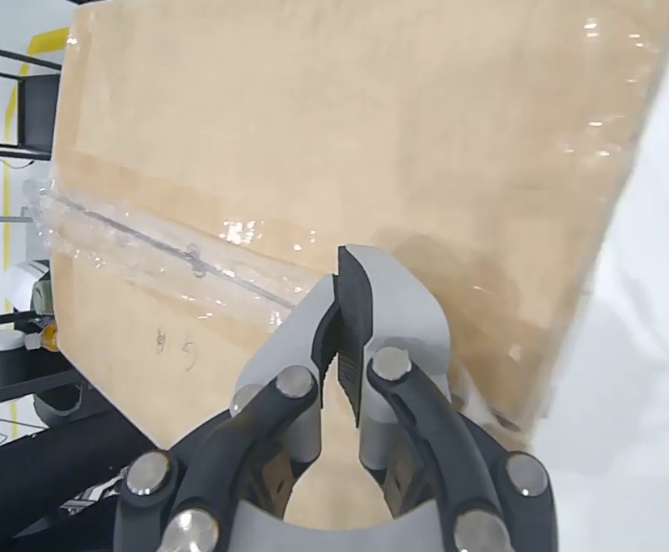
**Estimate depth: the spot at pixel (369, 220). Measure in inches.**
Roughly 5.0 in from the viewpoint.

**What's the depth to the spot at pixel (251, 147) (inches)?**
Close to 5.9 in.

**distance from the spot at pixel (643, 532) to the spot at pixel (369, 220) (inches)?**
That's roughly 11.1 in.

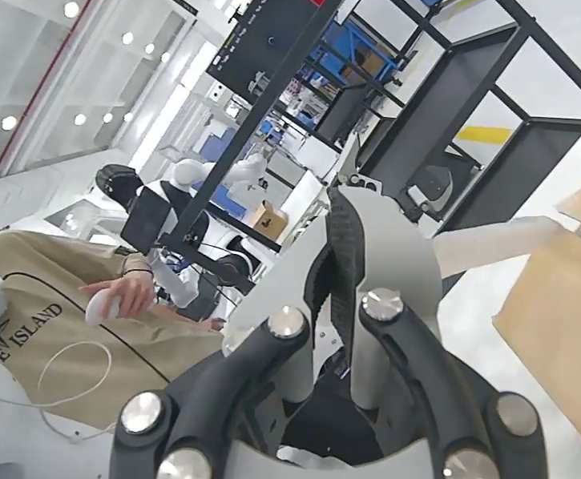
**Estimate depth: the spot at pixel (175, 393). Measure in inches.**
Roughly 3.2 in from the viewpoint.

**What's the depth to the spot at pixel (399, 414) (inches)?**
Close to 3.1 in.

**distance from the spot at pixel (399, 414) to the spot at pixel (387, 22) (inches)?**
That's roughly 162.9 in.

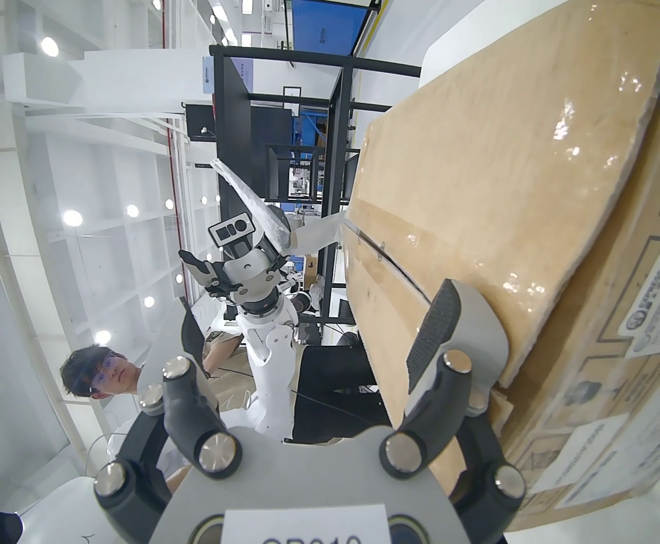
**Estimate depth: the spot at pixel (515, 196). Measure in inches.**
Roughly 3.0 in from the viewpoint.

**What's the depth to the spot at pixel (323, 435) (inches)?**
Close to 31.2 in.

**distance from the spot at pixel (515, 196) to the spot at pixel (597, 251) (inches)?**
That's roughly 1.1 in.

